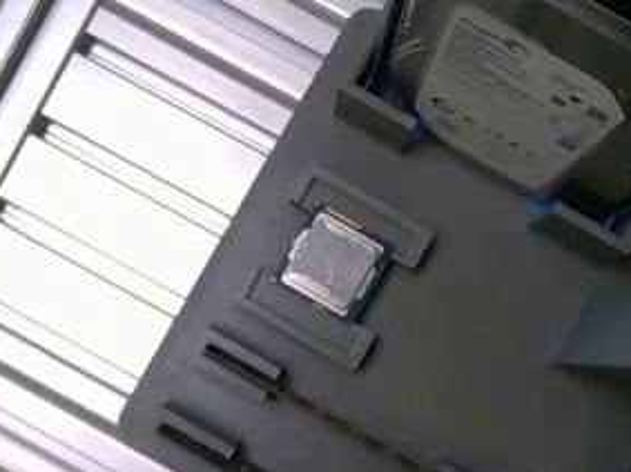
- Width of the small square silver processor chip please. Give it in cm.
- 3.6 cm wide.
